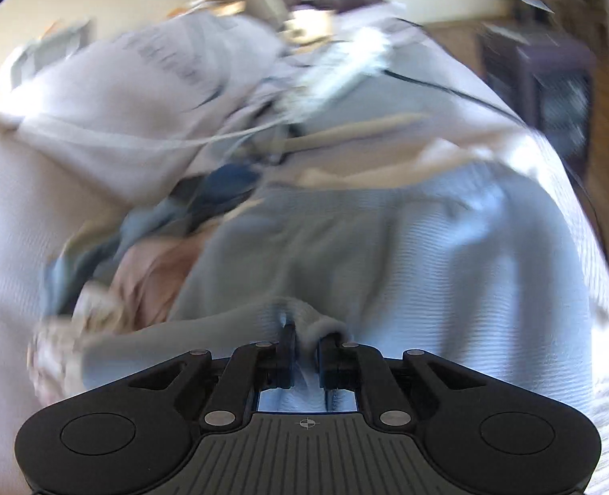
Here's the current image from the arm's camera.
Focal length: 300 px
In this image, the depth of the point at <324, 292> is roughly 17.1 cm.
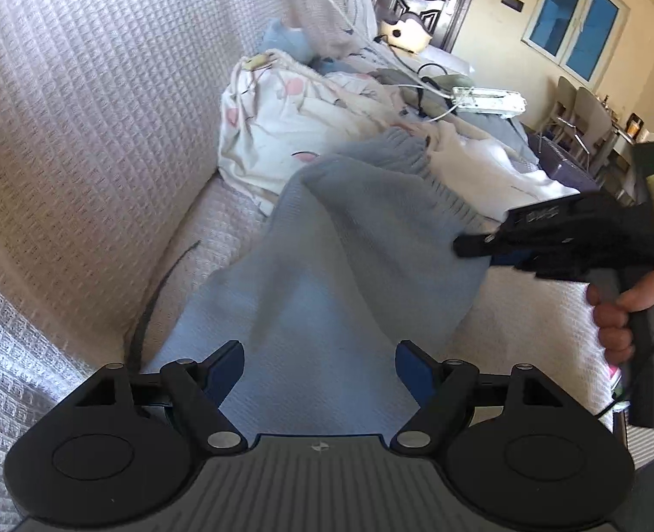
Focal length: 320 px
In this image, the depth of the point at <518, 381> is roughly 7.9 cm.
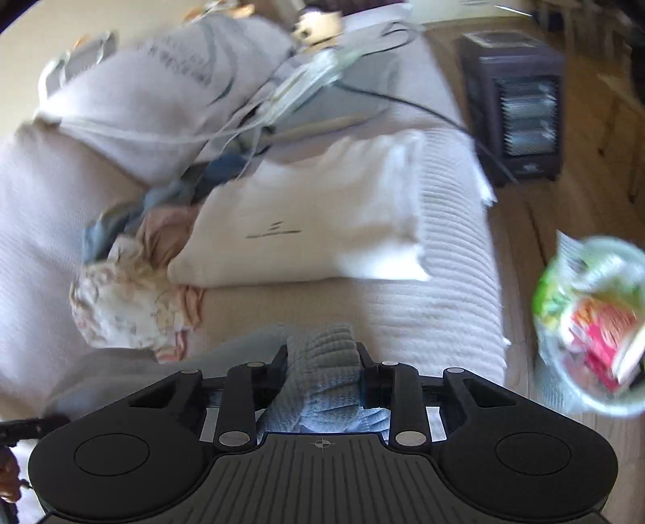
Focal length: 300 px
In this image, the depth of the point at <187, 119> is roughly 67.6 cm.
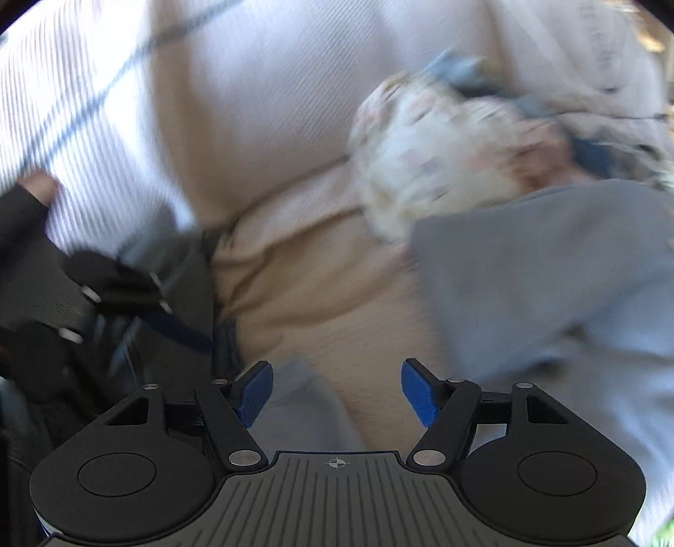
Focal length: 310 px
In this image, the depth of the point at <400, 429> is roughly 21.7 cm.
